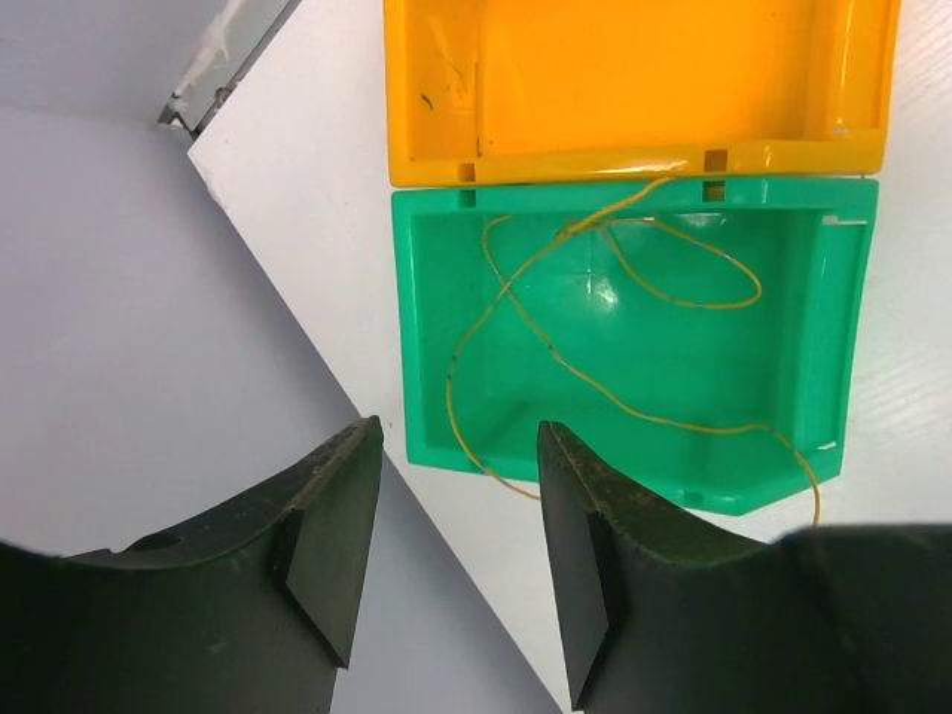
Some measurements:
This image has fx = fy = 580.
left or right: which way does the yellow bin at pixel (510, 89) go to reach the green plastic bin at pixel (771, 360)? Right
To land on the green plastic bin at pixel (771, 360), should the yellow bin at pixel (510, 89) move up or down on screen? Down
Would a 50 centimetres advance of the gripper push its fingertips past the spot where they're even with the yellow bin at pixel (510, 89)? (yes/no) Yes
